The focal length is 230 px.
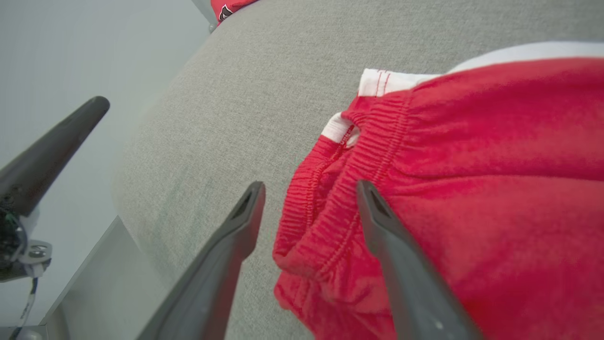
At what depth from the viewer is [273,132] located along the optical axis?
205 millimetres

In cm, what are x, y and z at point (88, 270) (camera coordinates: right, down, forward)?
(-72.8, 34.7, 76.1)

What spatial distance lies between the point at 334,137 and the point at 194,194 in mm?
154

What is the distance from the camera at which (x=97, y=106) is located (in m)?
0.15

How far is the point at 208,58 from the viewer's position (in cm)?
35.6

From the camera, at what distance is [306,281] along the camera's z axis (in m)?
0.12

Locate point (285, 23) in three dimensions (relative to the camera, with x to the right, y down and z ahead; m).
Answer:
(-0.020, -0.181, 0.289)

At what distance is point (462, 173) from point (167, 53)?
2.937ft

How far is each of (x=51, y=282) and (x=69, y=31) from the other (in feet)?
2.54

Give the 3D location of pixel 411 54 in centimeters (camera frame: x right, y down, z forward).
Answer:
(8.3, -8.7, 17.6)

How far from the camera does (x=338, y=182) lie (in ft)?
0.37

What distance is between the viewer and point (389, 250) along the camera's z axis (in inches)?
2.87

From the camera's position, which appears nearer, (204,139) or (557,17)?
(557,17)

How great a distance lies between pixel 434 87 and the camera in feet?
0.32

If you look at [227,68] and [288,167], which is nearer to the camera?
[288,167]

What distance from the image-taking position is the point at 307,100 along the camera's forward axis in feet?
0.66

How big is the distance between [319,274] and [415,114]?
0.273 feet

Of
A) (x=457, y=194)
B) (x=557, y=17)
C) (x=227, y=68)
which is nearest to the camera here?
(x=457, y=194)

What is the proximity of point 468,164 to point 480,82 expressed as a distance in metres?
0.03

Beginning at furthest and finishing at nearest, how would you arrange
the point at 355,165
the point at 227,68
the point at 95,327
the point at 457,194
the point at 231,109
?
1. the point at 95,327
2. the point at 227,68
3. the point at 231,109
4. the point at 355,165
5. the point at 457,194

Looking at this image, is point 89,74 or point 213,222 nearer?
point 213,222

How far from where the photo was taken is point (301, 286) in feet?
0.39

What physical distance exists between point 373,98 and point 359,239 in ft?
0.29
